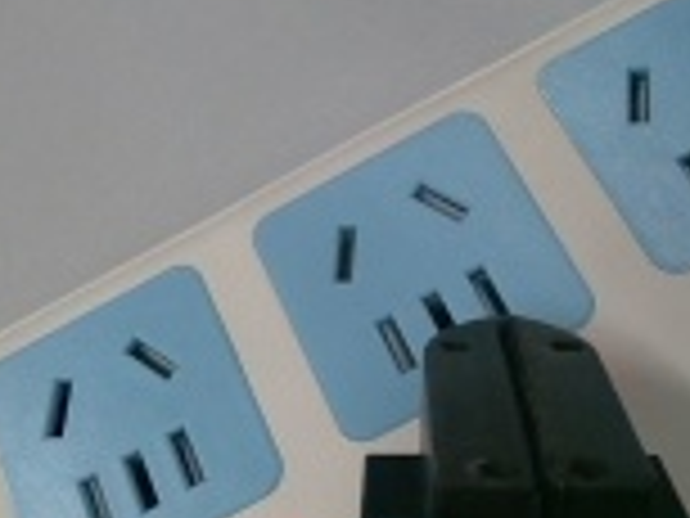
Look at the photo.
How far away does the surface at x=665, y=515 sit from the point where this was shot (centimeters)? 7.4 centimeters
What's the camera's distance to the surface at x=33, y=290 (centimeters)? 17.1 centimeters
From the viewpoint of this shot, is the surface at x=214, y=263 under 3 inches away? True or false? False
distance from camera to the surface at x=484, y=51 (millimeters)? 165 millimeters
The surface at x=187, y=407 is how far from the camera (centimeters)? 12.3 centimeters
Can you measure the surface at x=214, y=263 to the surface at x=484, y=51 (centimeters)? 6.5 centimeters
